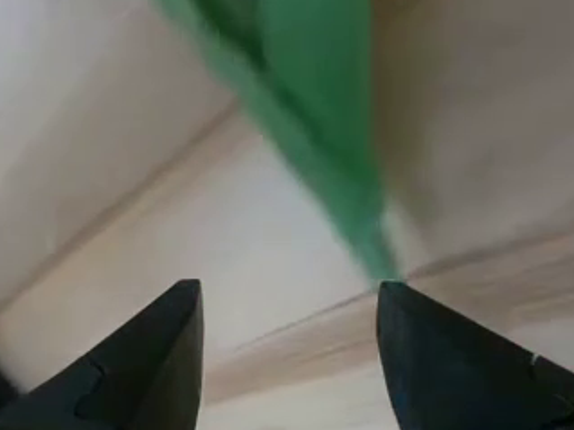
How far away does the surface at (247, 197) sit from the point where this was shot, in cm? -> 14.8 centimetres
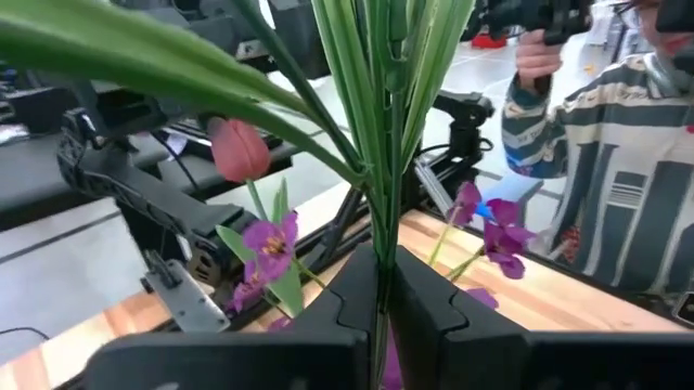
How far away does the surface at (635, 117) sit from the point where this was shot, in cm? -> 67.4 centimetres
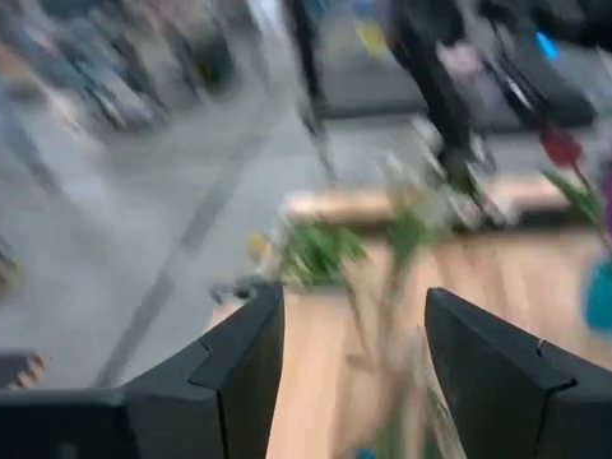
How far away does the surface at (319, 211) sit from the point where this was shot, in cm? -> 101.4 centimetres
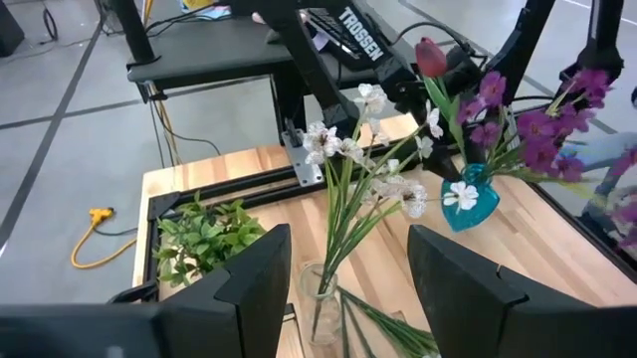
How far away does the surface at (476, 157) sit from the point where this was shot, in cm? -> 51.3 centimetres
